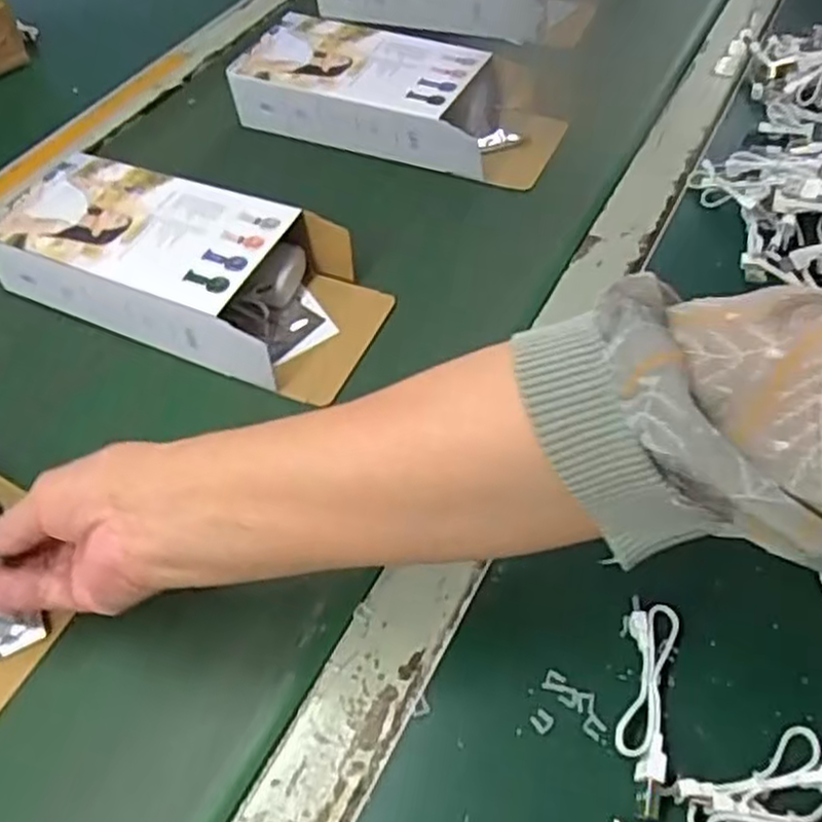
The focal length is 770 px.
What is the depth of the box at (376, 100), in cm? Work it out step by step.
Opposite edges: (233, 60), (564, 135)
Real size ≈ 26.7 cm
Apparent size = √((564 − 233)² + (135 − 60)²) = 339 px
Distance = focal length × real size / apparent size = 770 × 26.7 / 339 = 60.6 cm
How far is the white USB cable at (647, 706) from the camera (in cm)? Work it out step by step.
Opposite edges: (654, 604), (640, 819)
Real size ≈ 8.7 cm
Apparent size = √((654 − 640)² + (819 − 604)²) = 215 px
Distance = focal length × real size / apparent size = 770 × 8.7 / 215 = 31.2 cm
